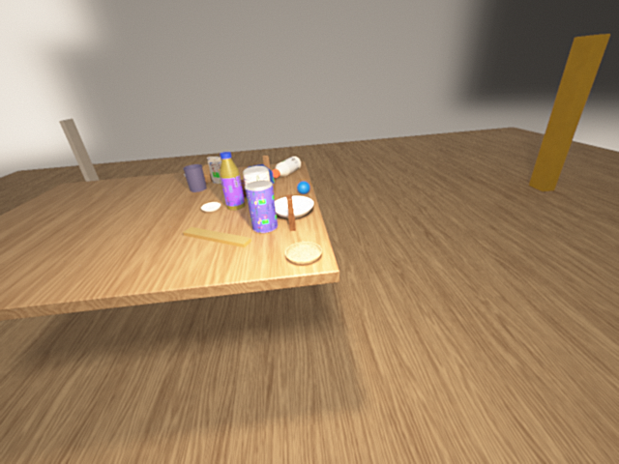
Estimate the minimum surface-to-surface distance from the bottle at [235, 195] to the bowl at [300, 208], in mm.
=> 115
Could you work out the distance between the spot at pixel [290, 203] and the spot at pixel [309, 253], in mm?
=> 140
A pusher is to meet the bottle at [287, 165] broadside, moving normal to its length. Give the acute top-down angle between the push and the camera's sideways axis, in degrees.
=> 31
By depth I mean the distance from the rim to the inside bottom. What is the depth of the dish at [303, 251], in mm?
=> 11
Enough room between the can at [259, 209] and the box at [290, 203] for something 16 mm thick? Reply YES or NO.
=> YES
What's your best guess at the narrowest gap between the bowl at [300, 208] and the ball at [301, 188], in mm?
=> 78
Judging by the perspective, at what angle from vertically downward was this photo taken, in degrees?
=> 61
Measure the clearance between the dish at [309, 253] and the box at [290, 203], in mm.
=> 81
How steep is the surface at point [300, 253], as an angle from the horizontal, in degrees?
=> 0
